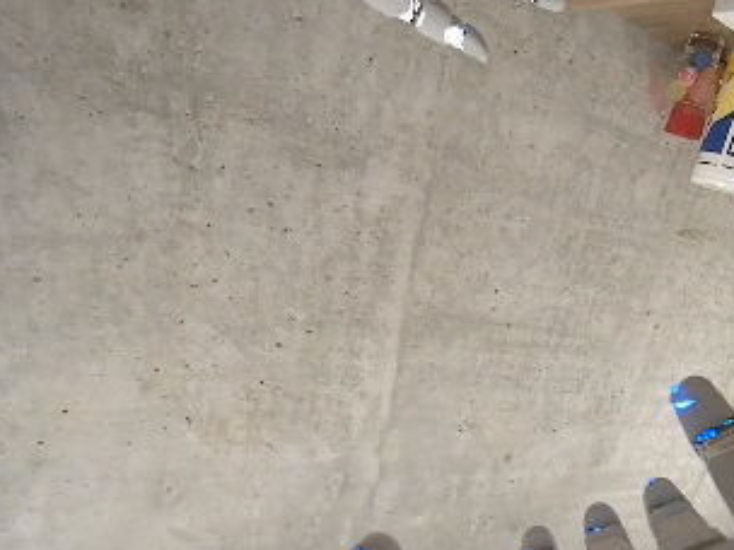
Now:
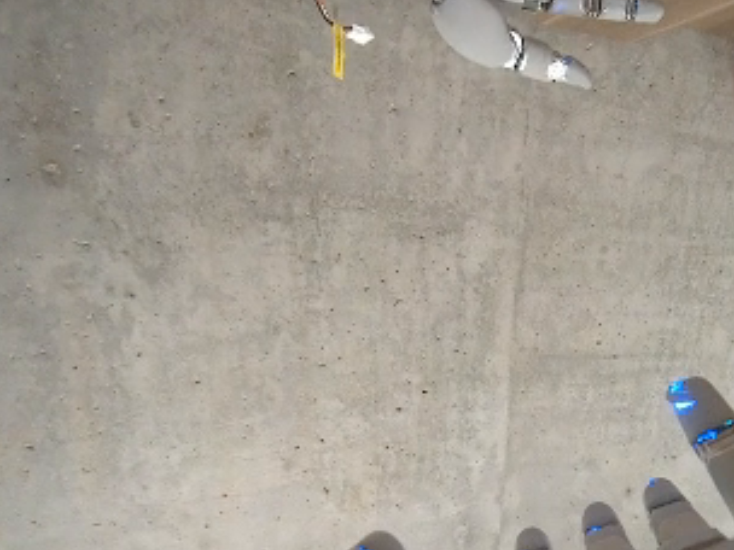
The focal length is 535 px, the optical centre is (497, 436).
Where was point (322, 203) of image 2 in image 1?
[206, 105]
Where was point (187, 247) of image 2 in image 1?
[31, 120]
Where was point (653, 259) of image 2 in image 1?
[554, 236]
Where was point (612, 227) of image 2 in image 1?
[518, 196]
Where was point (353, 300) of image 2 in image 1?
[235, 219]
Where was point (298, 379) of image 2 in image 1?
[163, 296]
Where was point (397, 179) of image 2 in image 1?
[296, 97]
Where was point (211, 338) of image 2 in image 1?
[57, 232]
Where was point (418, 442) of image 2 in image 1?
[297, 382]
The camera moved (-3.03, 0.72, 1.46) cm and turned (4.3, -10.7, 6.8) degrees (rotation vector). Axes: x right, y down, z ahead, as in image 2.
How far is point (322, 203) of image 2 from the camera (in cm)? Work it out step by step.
Same point in image 1: (206, 105)
Lens distortion: small, but non-square pixels can throw off triangulation
Depth by eye: about 81.0 cm
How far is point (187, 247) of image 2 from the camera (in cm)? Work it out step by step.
Same point in image 1: (31, 120)
Lens distortion: small, but non-square pixels can throw off triangulation
Depth by eye: about 76.2 cm
